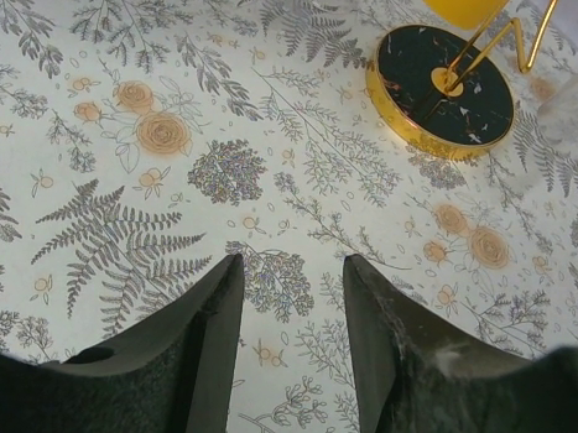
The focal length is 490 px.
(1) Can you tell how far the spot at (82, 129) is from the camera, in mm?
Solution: 358mm.
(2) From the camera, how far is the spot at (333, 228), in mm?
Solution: 382mm.
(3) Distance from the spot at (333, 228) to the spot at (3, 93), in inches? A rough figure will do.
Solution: 10in.
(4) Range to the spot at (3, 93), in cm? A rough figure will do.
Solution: 35cm.
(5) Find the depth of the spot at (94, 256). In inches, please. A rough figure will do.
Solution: 13in.
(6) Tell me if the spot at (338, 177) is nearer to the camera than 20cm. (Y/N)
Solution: N.
